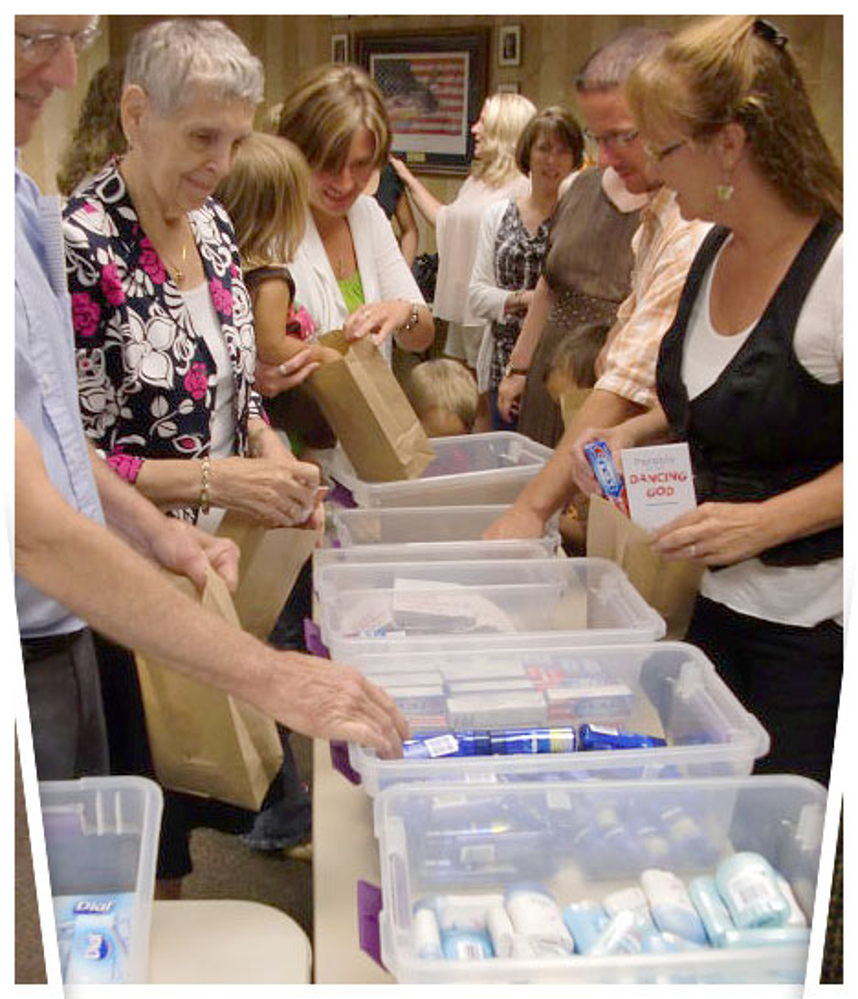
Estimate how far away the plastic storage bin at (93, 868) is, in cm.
93.5
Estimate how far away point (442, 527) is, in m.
1.682
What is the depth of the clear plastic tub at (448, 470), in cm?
174.0
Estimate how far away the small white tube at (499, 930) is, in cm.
84.3
